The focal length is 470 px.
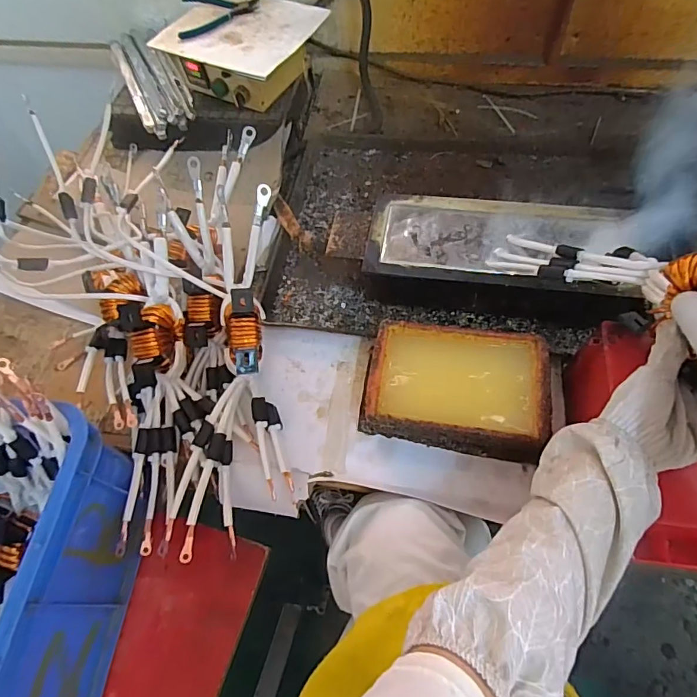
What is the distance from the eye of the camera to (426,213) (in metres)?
0.629

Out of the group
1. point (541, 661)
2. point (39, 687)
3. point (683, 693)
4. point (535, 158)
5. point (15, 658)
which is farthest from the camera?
point (683, 693)

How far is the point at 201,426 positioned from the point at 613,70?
943 mm

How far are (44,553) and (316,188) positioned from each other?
0.610 meters

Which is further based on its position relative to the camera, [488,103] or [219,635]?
[488,103]

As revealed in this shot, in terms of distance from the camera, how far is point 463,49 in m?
0.872

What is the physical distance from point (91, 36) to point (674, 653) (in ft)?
6.301

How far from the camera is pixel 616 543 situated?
353 mm

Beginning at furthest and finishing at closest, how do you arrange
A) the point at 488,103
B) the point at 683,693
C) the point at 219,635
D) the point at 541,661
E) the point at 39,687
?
1. the point at 683,693
2. the point at 488,103
3. the point at 219,635
4. the point at 39,687
5. the point at 541,661

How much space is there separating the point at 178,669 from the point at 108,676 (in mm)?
77

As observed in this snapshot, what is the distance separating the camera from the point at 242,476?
0.569m

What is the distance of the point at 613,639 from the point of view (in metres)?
1.111

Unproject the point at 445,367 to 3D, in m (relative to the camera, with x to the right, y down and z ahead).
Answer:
(0.115, 0.022, 0.544)

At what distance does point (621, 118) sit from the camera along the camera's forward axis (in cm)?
80.2

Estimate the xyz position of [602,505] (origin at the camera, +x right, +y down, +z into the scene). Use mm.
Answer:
(199, 123, 359)

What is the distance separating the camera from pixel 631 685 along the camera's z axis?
1.060 metres

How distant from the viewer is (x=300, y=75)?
33.44 inches

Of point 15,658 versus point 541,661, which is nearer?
point 541,661

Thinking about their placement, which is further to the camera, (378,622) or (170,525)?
(170,525)

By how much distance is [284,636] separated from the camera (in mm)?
945

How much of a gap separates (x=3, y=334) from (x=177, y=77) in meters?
0.552

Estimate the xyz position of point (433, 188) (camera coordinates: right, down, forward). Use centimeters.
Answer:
(14.0, -26.4, 75.7)

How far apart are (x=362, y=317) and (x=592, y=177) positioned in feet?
1.442
